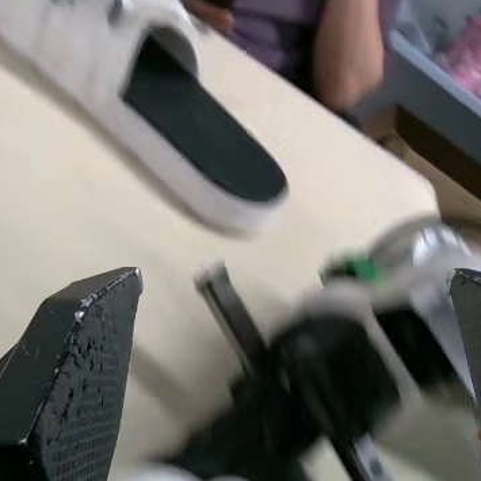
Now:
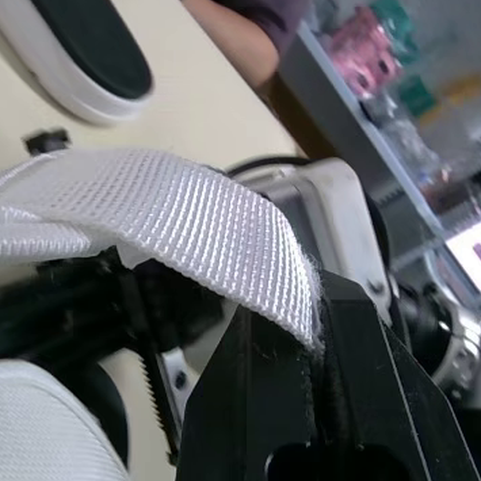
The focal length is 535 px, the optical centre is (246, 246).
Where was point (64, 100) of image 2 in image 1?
[216, 222]
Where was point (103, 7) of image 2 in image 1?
[231, 128]
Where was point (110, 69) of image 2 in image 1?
[249, 184]
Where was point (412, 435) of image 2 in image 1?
on the gripper
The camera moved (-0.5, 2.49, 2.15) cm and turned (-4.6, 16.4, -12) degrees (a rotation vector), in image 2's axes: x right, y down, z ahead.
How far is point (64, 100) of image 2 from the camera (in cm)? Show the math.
Same point in image 1: (216, 222)
Lens distortion: small
With the camera's turn undone = (216, 222) rotated by (4.6, -16.4, 12) degrees = (67, 153)
Shift in y = 153 - 100 = 53 px
Pixels from centre = 153 - 246 = -93 px
Depth = (focal length · move down - pixels from centre · move ahead) / shift = (535 · 2.49 - (-93) · 2.15) / 53 = (1332.15 - (-199.95)) / 53 = 1532.1 / 53 = 28.9 cm
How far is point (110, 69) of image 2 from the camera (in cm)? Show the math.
Same point in image 1: (249, 184)
Lens distortion: small
With the camera's turn undone = (249, 184) rotated by (4.6, -16.4, 12) degrees = (110, 122)
Shift in y = 122 - 69 = 53 px
Pixels from centre = 122 - 246 = -124 px
Depth = (focal length · move down - pixels from centre · move ahead) / shift = (535 · 2.49 - (-124) · 2.15) / 53 = (1332.15 - (-266.6)) / 53 = 1598.75 / 53 = 30.2 cm
